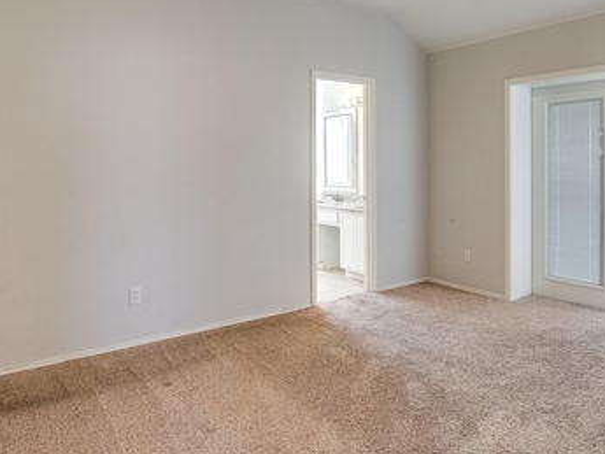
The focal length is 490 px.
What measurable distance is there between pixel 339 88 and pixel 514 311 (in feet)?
11.9

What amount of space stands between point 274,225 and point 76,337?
5.25ft

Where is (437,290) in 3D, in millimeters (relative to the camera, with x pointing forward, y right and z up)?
(4907, 1411, -642)

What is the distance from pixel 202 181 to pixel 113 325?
119 cm

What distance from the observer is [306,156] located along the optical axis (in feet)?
14.4

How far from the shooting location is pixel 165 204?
12.7ft

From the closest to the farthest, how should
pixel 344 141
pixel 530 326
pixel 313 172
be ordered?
pixel 530 326
pixel 313 172
pixel 344 141

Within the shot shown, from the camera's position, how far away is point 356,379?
10.0 feet

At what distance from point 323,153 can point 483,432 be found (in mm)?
4779

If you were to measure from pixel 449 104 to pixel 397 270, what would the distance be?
6.04ft

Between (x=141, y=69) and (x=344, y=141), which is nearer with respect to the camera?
(x=141, y=69)

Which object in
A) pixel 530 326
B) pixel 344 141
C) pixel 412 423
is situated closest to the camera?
pixel 412 423

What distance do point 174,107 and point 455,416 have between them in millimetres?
2881

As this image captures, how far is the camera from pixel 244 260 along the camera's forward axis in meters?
4.24

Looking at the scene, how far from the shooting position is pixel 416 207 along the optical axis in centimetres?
515

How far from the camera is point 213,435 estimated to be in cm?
258

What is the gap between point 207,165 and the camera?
3995 millimetres

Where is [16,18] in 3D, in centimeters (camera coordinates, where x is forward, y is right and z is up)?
(334, -175, 133)

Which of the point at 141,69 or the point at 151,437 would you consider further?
the point at 141,69

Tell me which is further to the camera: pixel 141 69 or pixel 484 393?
pixel 141 69

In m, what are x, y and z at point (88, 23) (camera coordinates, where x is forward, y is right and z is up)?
(3.52, -1.41, 1.40)

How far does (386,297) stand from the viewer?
474 cm

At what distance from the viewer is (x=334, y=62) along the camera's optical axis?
175 inches
